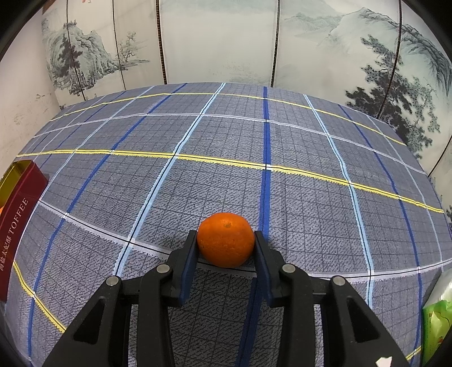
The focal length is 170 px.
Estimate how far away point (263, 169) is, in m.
0.177
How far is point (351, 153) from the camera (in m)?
0.203
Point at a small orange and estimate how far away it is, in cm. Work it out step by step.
Position in the image: (225, 238)
Edge pixels: (197, 240), (254, 240)
Size in pixels = 254 - 197 = 57 px
True size ≈ 3.5 cm
Depth = focal length * true size / size in pixels = 170 * 3.5 / 57 = 10.4 cm
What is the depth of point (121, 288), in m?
0.060
